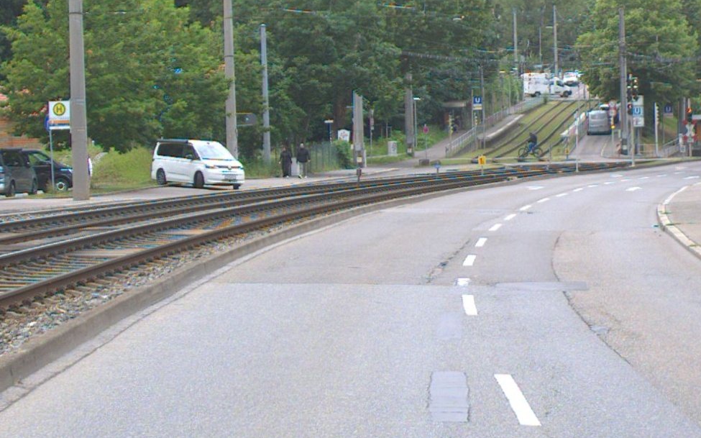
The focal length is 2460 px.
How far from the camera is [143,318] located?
21.2 metres

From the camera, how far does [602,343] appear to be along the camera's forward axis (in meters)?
20.0

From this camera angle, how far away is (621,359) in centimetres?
1840

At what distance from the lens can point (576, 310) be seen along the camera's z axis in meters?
24.2

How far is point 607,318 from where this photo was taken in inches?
899

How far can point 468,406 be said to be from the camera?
47.4 ft

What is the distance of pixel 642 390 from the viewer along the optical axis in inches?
625
